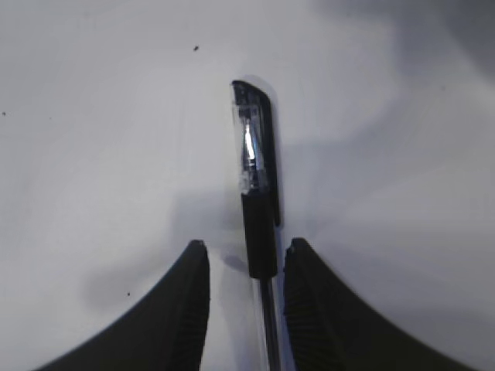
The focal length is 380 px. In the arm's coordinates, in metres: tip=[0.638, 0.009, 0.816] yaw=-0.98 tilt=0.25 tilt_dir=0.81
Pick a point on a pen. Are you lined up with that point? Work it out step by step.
Pen: pixel (258, 205)
Spot straight below the gripper: (246, 235)
Error right in the image ≈ 0.004 m
Error up in the image ≈ 0.012 m
Image right, in the arm's axes = (cos(yaw), sin(yaw)) = (cos(-0.98), sin(-0.98)) = (0.557, -0.830)
Image up, in the arm's axes = (-sin(yaw), cos(yaw)) = (0.830, 0.557)
Move = error right × image right + error up × image up = 0.004 × (0.557, -0.830) + 0.012 × (0.830, 0.557) = (0.012, 0.003) m
Goal = tip + move = (0.638, 0.009) + (0.012, 0.003) = (0.650, 0.012) m
Distance to move = √(0.012² + 0.003²) = 0.012 m
Lined up (within 0.02 m)? 0.012 < 0.02, so yes
